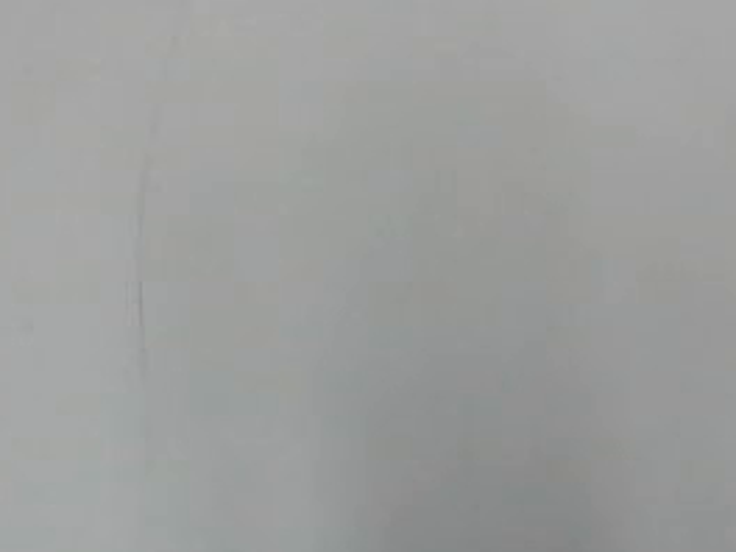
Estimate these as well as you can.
- Please compute the straight-line distance between the surface at (280, 533) and the surface at (472, 466). In metres, please. Answer in JSON.
- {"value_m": 0.050}
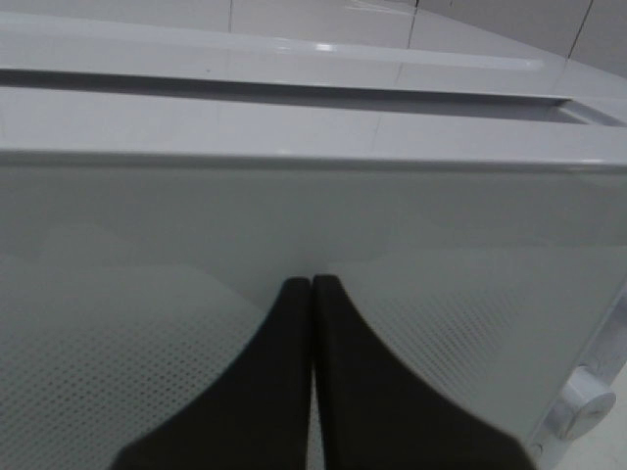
- Please compute the straight-line distance between the surface at (471, 364) and the surface at (37, 259). In metres, please. Answer in JSON.
- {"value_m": 0.130}
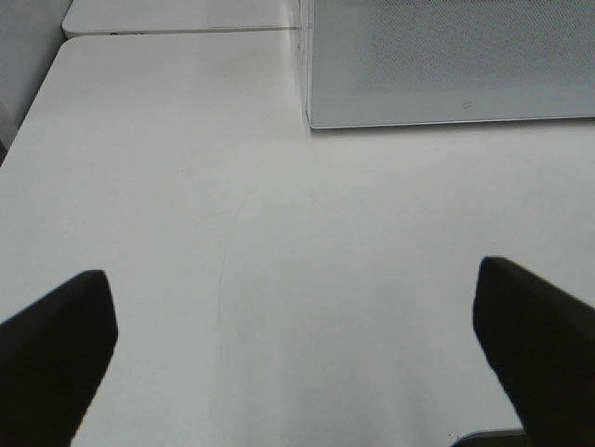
- Please compute the straight-line distance between the surface at (88, 26) and the surface at (195, 238). In metres, please. Answer in JSON.
- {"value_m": 0.442}
